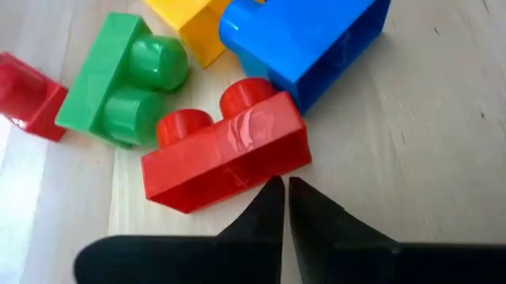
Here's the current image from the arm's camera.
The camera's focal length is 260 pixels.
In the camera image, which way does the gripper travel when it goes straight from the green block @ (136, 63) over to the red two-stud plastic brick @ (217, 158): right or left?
right
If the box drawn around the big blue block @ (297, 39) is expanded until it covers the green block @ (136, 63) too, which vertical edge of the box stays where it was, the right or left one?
right
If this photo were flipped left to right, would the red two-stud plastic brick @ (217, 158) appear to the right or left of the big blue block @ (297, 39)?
right
